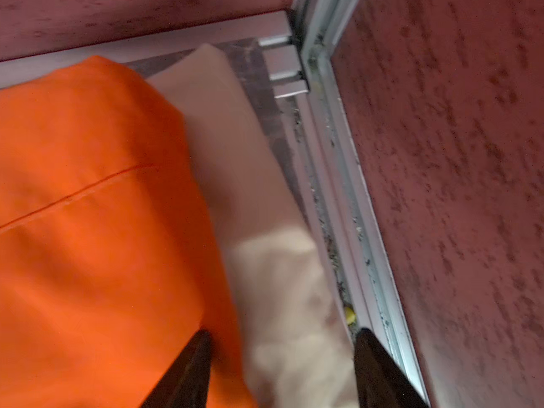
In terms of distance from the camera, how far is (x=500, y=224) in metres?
0.133

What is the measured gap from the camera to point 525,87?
105 millimetres

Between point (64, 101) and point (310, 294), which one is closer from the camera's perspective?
point (64, 101)

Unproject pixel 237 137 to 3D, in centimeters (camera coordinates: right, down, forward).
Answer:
(-2.0, -3.8, 16.9)

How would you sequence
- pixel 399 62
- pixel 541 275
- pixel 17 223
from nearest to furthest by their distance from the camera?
1. pixel 17 223
2. pixel 541 275
3. pixel 399 62

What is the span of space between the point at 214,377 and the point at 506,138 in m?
0.149

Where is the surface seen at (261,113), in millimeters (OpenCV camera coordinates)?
(-8, -63, 205)

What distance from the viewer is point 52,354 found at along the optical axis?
106mm

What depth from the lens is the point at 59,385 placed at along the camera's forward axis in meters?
0.108

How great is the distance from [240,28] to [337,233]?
17.8 cm

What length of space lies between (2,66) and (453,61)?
28.5cm

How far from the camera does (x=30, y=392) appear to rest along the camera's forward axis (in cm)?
10.6

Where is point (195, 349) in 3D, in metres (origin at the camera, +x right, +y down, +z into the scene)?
(-0.022, 0.039, 0.085)

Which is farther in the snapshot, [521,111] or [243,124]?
[243,124]

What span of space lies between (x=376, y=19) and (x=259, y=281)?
0.174 metres

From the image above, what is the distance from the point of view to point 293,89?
233 mm

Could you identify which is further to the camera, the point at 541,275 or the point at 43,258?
the point at 541,275

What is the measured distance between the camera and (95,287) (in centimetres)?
10.3

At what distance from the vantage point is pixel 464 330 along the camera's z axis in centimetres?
18.0

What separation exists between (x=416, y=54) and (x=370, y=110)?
62 millimetres

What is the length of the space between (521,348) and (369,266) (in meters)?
0.122

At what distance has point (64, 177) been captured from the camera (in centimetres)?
10.0

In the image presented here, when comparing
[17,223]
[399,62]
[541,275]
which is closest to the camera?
[17,223]
